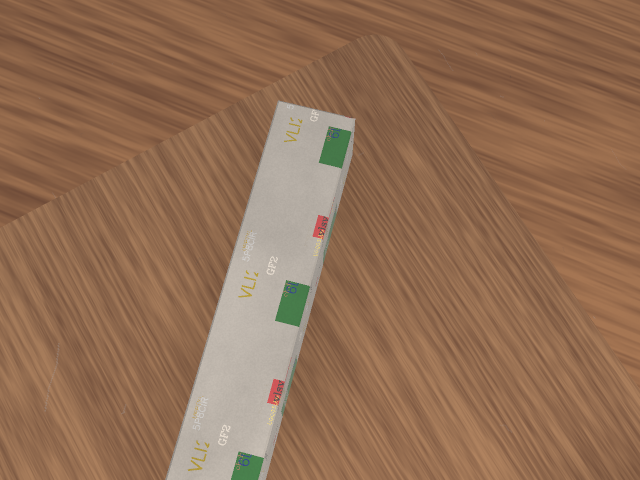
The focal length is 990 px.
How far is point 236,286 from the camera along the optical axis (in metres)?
0.451

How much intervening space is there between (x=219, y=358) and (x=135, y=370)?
0.215 feet

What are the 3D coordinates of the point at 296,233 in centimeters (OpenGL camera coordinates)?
(-1.1, 0.3, -45.9)

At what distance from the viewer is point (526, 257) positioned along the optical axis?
50.4 centimetres

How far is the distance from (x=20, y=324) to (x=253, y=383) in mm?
134

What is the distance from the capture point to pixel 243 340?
1.452 ft

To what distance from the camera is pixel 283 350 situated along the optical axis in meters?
0.441

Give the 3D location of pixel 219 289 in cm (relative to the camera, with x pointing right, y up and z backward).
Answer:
(-5.1, -2.5, -49.8)

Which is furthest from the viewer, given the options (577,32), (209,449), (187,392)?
(577,32)

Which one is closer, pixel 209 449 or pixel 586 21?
pixel 209 449

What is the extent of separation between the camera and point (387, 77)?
1.757 feet

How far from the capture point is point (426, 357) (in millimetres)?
488

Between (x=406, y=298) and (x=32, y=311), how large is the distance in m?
0.188

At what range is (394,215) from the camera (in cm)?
51.1

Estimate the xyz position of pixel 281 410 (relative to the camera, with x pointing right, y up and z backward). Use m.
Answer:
(-0.018, -0.080, -0.461)

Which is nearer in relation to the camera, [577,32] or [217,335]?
[217,335]

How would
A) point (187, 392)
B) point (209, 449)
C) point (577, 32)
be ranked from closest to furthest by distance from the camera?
point (209, 449)
point (187, 392)
point (577, 32)

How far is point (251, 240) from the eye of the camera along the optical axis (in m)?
0.457

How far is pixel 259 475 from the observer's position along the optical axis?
42.6cm

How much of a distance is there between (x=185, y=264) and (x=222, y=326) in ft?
0.223

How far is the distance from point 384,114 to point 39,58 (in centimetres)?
19.1

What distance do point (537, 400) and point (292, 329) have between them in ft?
0.426

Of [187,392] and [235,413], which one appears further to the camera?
[187,392]
